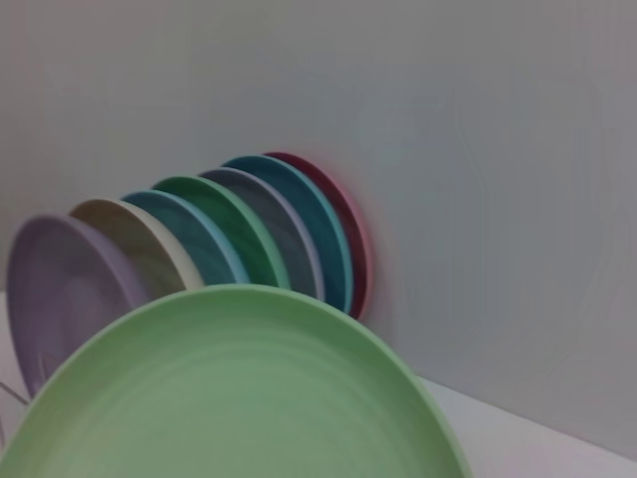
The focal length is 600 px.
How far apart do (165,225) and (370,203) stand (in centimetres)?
17.8

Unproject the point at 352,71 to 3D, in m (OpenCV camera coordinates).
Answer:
(0.022, -0.136, 0.487)

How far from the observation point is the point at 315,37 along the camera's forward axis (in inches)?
19.68

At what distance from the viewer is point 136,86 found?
676 mm

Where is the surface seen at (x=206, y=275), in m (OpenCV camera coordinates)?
(-0.083, 0.024, 0.421)

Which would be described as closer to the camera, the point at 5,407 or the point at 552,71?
the point at 552,71

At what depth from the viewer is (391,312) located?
0.55m

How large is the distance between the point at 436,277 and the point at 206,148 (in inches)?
11.38

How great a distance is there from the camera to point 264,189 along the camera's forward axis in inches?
18.86

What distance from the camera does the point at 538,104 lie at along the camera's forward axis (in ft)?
1.30

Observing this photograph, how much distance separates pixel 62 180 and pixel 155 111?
0.26 metres

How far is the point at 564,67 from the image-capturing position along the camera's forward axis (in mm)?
378

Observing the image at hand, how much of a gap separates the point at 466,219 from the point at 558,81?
123 millimetres

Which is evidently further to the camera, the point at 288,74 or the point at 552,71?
the point at 288,74

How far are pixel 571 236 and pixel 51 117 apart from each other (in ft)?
2.24

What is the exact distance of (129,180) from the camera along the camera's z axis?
2.466 feet

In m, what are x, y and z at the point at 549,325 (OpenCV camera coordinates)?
(0.165, 0.062, 0.447)

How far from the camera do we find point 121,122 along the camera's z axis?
0.72 meters

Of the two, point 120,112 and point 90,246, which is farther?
point 120,112

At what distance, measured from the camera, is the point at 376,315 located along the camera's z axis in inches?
22.21

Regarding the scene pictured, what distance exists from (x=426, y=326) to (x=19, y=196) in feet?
2.41
